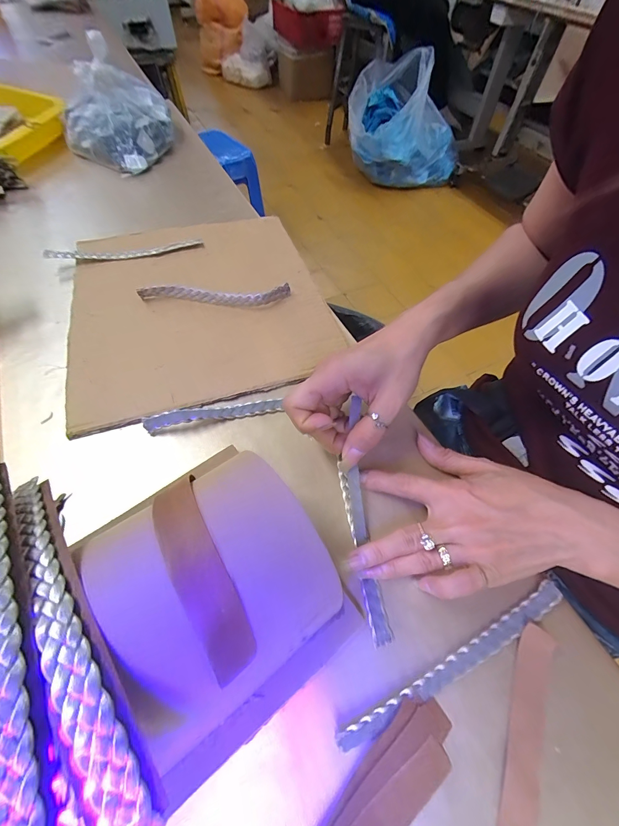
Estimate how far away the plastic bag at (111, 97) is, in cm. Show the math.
Endpoints: (100, 31), (101, 165)
Physical span ≈ 21.0 cm
Apparent span = sqrt((101 - 100)^2 + (165 - 31)^2) = 134 px
Focal length ≈ 350 px
Distance from the camera = focal length * physical span / apparent span = 350 * 21.0 / 134 = 54.9 cm
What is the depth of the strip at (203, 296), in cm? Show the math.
Endpoints: (140, 297), (290, 294)
Physical span ≈ 16.2 cm
Apparent span = sqrt((290 - 140)^2 + (297 - 294)^2) = 150 px
Distance from the camera = focal length * physical span / apparent span = 350 * 16.2 / 150 = 37.8 cm
